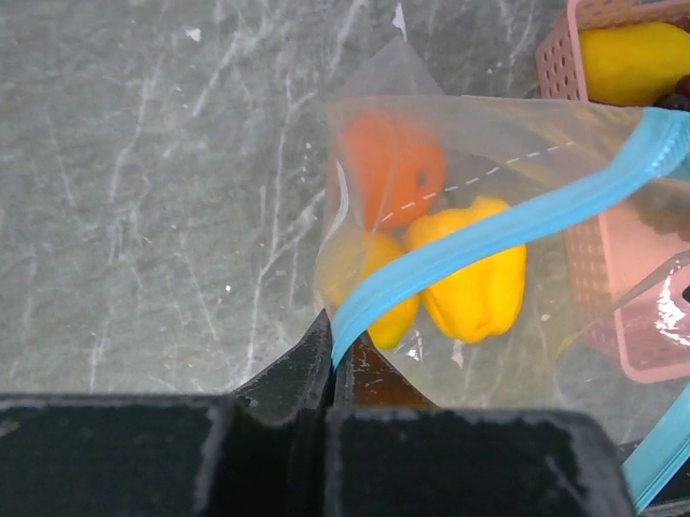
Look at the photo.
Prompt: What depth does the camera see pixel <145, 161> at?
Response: 41.0 cm

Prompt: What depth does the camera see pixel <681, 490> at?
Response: 42.5 cm

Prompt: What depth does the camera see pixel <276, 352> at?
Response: 41.9 cm

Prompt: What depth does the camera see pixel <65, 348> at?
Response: 41.8 cm

